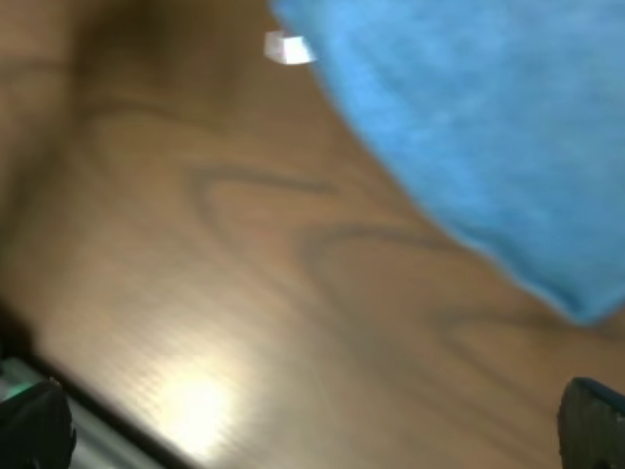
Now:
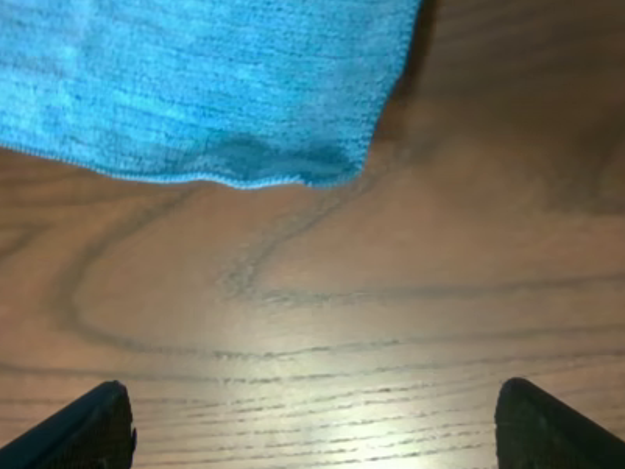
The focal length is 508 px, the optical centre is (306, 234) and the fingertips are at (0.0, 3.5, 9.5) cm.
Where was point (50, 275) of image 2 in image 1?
[318, 221]
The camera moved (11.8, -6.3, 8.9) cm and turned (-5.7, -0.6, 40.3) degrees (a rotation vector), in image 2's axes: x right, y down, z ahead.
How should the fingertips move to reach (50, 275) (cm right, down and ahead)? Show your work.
Same point in image 1: (318, 221)
Lens distortion: small
With the camera's turn undone = (318, 221) rotated by (5.7, 0.6, -40.3) degrees = (295, 168)
Parallax in x = 295 - 50 = 245 px
Pixels from centre = 295 - 306 = -11 px
Depth = (focal length * move right - pixels from centre * move ahead) / parallax = (508 * 11.8 - (-11) * 8.9) / 245 = (5994.4 - (-97.9)) / 245 = 6092.3 / 245 = 24.9 cm
Right of the camera: about -12.7 cm
Down from the camera: about 2.0 cm
From the fingertips = (right, down, depth) - fingertips = (-12.7, 2.0, 24.9) - (0.0, 3.5, 9.5) = (-12.7, -1.5, 15.4) cm
Between the fingers? no
